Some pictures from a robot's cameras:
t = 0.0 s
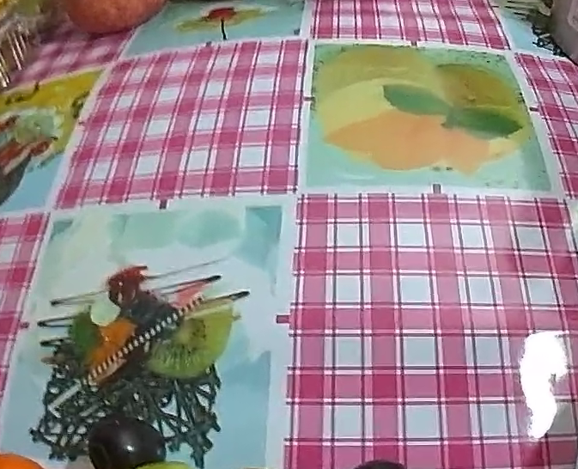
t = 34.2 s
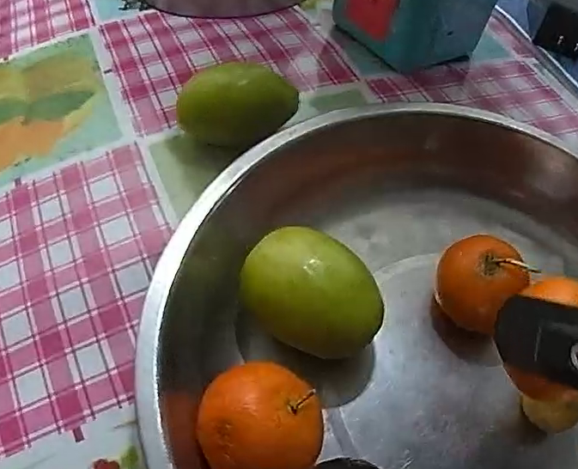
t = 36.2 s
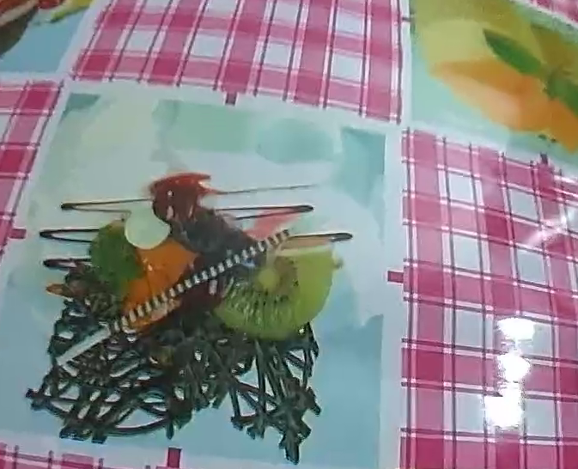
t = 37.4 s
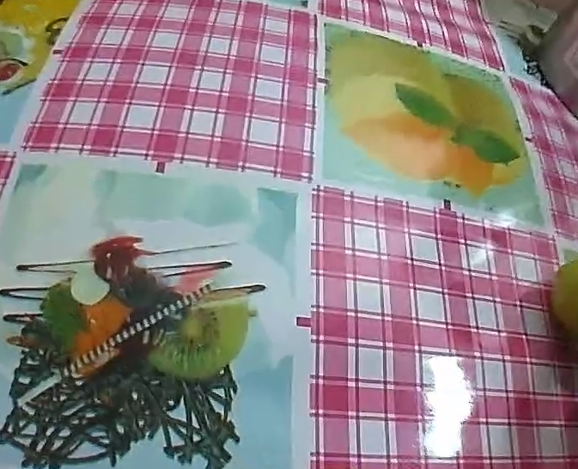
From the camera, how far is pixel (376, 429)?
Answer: Approx. 17.1 centimetres
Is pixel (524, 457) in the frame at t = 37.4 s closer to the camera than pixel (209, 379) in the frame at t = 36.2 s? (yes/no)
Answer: No
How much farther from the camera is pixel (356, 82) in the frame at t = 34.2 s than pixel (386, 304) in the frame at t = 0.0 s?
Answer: 8.5 centimetres
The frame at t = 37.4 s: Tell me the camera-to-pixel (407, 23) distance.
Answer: Approx. 30.7 centimetres
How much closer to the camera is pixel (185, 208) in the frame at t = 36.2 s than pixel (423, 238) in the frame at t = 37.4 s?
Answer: 5.6 centimetres
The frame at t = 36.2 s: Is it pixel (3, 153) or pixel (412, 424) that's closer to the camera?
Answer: Pixel (412, 424)
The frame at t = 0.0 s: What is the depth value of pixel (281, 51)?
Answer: Approx. 30.5 centimetres
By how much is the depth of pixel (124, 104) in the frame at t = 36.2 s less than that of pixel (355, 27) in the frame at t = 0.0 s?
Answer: 14.0 centimetres
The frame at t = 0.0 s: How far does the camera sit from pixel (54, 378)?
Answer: Approx. 19.9 centimetres
